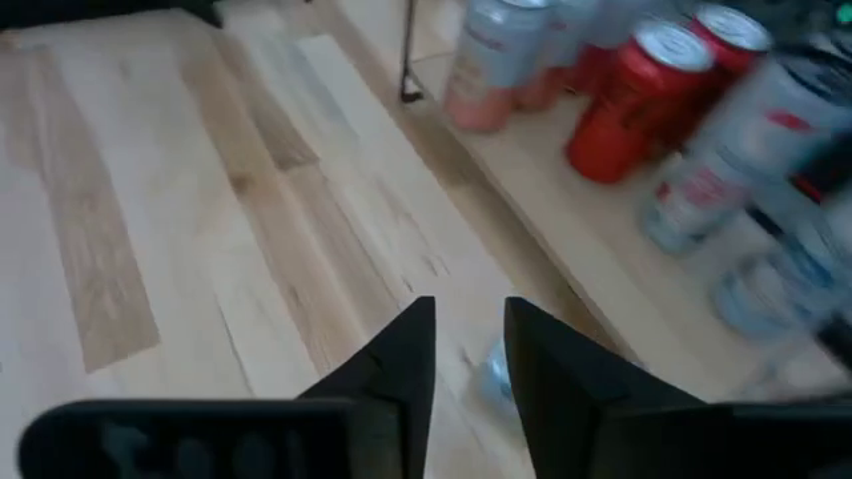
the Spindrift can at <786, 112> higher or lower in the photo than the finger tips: Higher
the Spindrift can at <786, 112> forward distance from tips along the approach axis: 16 cm
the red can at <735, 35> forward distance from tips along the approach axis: 26 cm
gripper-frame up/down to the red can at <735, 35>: Up by 9 cm
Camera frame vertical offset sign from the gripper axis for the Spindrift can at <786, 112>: Up
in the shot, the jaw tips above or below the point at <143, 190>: Below
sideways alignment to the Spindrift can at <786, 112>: Right by 19 cm
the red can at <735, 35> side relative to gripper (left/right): Right
